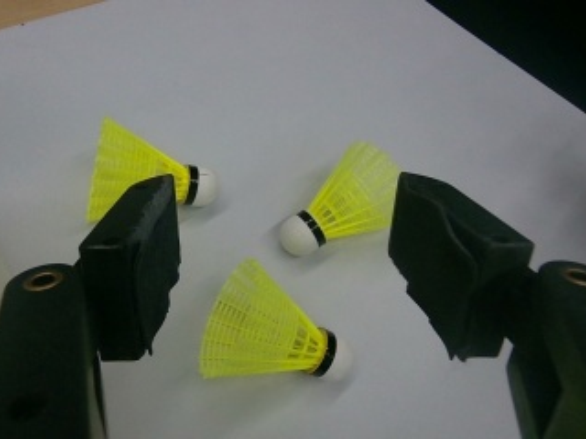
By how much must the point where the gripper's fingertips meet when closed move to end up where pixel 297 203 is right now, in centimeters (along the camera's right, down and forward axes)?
(0.3, -1.3, 17.9)

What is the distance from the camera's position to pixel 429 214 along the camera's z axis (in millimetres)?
92

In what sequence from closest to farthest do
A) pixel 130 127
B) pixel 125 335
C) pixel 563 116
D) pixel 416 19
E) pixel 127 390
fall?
pixel 125 335 < pixel 127 390 < pixel 130 127 < pixel 563 116 < pixel 416 19

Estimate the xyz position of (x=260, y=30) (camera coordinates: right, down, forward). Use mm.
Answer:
(-31, -183, 381)

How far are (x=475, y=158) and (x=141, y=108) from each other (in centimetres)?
28.5

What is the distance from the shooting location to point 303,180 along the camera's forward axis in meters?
0.30

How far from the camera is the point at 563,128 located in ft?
1.35

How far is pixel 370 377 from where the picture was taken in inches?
9.54

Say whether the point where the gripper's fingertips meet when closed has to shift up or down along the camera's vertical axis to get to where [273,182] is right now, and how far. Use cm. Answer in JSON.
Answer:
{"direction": "up", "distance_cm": 3.0}

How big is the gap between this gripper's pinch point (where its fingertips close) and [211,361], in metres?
0.14

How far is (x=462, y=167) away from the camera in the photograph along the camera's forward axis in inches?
13.86

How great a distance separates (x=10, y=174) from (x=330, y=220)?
212 mm

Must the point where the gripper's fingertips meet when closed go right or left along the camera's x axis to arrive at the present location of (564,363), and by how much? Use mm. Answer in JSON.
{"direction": "right", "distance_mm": 40}

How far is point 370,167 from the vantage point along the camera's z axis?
25.2 centimetres

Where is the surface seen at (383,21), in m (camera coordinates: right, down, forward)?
(0.097, -0.215, 0.439)

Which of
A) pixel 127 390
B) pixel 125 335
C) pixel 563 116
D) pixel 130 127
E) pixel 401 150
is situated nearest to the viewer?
pixel 125 335

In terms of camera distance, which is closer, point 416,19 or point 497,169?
point 497,169

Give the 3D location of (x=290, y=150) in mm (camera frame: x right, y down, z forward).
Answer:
(-3, -54, 315)

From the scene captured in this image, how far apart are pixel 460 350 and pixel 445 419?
0.19 meters

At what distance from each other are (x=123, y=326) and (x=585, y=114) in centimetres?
50.4

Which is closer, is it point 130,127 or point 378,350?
point 378,350

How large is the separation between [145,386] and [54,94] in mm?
225

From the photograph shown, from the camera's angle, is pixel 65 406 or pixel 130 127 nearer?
pixel 65 406

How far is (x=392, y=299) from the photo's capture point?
27.3cm

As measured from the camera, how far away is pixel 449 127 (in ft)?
1.23

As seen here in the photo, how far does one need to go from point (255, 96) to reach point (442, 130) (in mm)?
171

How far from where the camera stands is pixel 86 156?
0.27m
